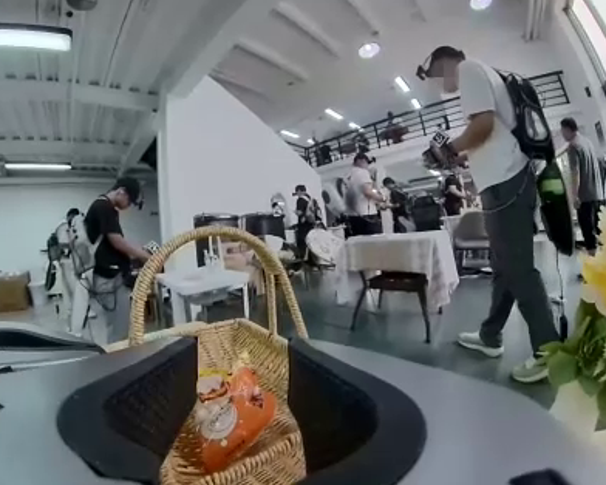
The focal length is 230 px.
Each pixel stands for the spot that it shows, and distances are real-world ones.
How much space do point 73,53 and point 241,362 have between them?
8.626ft

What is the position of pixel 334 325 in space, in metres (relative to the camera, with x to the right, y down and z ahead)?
(0.261, 0.648, 1.837)

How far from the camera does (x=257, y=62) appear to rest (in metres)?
5.02

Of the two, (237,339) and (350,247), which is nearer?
(237,339)

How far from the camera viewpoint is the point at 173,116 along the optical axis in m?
1.91

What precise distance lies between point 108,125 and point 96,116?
12.80 inches

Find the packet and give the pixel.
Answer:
(226,413)

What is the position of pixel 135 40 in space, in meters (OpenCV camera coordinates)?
(-1.328, -1.741, 1.222)

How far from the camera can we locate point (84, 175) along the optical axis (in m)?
3.03

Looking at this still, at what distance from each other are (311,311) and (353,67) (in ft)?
21.02

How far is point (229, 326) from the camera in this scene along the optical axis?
0.953 feet

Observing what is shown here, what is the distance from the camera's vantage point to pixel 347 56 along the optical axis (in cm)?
535.7

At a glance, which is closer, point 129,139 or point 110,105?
point 110,105

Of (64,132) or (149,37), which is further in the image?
(64,132)

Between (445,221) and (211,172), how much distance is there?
2807 millimetres

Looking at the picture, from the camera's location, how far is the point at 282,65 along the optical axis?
528.4 centimetres

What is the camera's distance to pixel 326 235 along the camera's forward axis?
84.10 inches

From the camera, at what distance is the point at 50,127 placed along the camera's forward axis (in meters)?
1.78
